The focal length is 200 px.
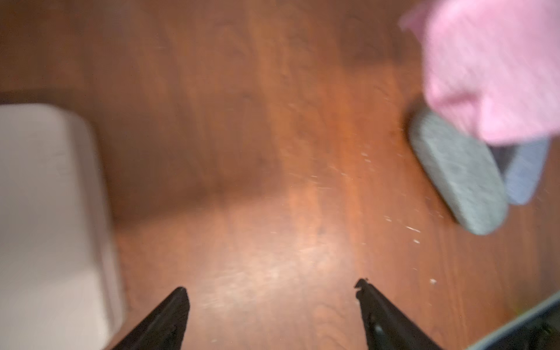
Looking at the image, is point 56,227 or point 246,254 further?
point 246,254

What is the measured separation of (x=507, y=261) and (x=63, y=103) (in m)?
0.531

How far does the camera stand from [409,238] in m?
0.234

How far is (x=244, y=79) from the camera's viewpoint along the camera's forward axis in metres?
0.183

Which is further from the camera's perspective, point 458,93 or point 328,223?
point 328,223

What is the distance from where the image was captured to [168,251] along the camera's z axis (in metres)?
0.171

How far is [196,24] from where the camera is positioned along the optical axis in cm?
17.3

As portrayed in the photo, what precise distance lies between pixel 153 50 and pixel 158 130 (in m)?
0.063

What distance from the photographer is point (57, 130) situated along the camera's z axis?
5.14 inches

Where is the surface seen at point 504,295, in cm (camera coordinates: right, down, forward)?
(32.2, 15.5, 27.5)

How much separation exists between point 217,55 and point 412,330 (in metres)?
0.214

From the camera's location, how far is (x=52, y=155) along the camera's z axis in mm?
129

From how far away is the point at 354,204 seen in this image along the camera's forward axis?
0.214 metres

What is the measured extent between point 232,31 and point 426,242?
0.307 meters

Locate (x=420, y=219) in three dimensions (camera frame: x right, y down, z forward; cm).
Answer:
(17.4, 4.7, 23.6)

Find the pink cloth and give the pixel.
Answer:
[496,66]

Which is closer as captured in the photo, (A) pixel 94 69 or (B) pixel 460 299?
(A) pixel 94 69

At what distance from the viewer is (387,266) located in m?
0.227
